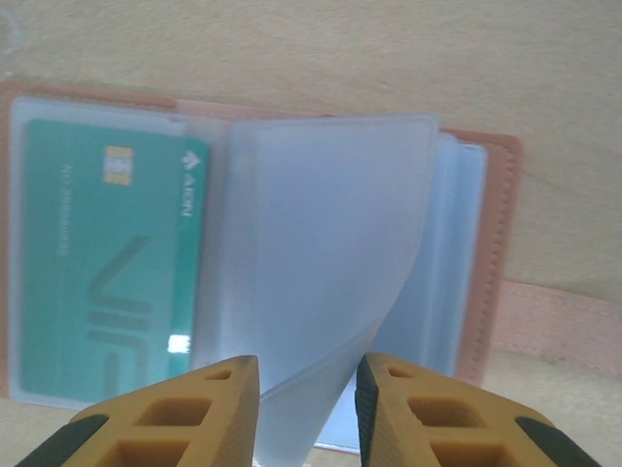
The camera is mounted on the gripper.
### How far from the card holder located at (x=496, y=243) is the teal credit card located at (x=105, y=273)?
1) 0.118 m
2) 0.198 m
1

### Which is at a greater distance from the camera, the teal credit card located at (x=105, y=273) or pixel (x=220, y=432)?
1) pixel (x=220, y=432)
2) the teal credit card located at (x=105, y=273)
2

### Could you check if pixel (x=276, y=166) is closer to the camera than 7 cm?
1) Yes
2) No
2

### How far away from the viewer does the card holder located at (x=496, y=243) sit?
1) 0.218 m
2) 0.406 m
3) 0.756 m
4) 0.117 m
4

